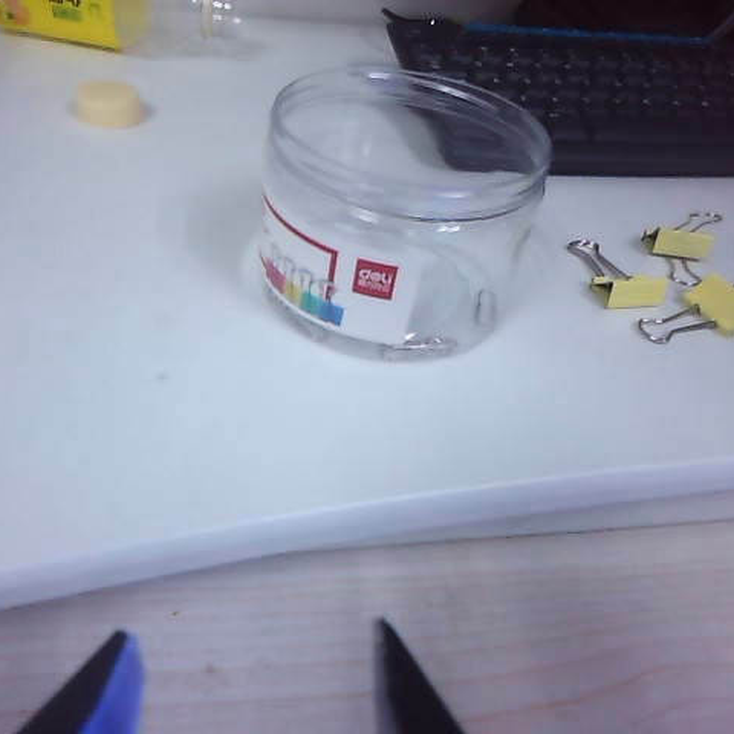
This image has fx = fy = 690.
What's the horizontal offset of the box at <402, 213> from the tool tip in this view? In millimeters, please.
32 millimeters right, approximately.
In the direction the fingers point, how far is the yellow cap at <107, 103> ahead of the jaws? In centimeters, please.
Looks like 31.0 centimeters.
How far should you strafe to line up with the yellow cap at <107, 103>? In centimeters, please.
10.4 centimeters left, more or less.
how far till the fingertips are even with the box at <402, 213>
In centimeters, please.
It's 14.4 centimeters.
